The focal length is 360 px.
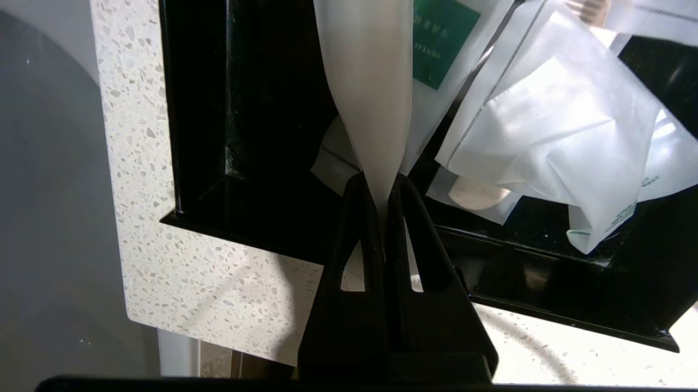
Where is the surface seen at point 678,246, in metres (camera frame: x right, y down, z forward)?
(0.128, 0.018, 0.136)

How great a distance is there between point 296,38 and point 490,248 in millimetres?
129

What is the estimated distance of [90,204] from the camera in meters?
0.99

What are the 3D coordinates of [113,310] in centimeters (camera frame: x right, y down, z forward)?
(-80.0, 37.5, 119.0)

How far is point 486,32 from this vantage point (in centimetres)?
11.9

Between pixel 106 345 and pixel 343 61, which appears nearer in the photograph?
pixel 343 61

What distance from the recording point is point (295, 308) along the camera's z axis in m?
0.23

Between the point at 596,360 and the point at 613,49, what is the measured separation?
0.18m

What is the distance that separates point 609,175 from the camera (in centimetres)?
11.9

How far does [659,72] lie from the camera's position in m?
0.12

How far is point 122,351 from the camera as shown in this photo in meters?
1.27

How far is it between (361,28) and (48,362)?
74.84 inches

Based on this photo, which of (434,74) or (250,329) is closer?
(434,74)

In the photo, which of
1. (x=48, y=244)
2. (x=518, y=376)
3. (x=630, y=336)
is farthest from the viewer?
(x=48, y=244)

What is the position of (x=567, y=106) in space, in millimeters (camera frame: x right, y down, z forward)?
(72, -31, 115)

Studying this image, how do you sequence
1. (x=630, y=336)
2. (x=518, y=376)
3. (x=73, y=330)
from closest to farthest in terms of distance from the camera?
(x=630, y=336), (x=518, y=376), (x=73, y=330)

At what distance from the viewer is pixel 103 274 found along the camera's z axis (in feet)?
3.61

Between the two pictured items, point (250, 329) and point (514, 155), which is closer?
point (514, 155)

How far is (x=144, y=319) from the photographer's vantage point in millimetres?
256

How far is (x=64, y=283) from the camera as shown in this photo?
1177 mm

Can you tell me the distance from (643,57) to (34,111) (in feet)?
3.85
